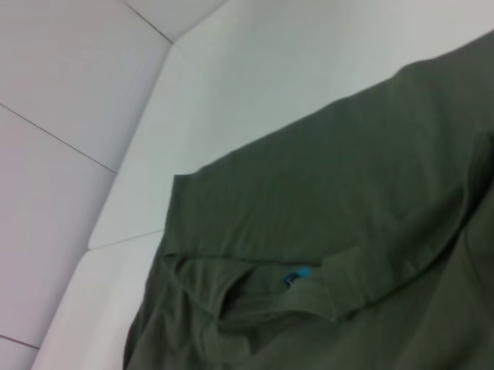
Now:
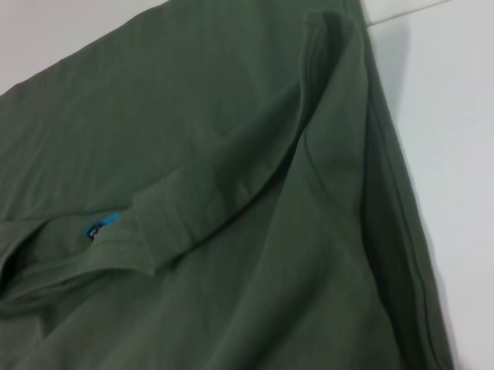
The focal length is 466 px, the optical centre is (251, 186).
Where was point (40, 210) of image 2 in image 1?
[249, 254]
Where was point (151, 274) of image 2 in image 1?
[333, 320]
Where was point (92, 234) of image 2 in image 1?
[288, 281]
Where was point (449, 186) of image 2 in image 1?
out of view
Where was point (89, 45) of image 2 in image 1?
[289, 125]
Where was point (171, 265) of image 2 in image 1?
[349, 316]
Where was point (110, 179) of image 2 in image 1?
[303, 238]
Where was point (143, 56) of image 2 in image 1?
[333, 140]
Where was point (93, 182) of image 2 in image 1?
[290, 238]
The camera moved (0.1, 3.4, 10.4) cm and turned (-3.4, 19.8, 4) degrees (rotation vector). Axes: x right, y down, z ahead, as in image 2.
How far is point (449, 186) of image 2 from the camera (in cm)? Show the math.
In image 1: out of view, so can't triangulate
Depth by eye ≈ 24.1 cm
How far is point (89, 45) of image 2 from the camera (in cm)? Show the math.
In image 1: (289, 125)
Lens distortion: small
With the camera's turn undone = (289, 125) rotated by (3.4, -19.8, -4) degrees = (119, 97)
Parallax in y = 97 - 45 = 52 px
Pixels from centre = 97 - 186 = -89 px
Depth = (focal length · move down - pixels from centre · move ahead) / parallax = (466 · 3.4 - (-89) · 10.4) / 52 = (1584.4 - (-925.6)) / 52 = 2510 / 52 = 48.3 cm
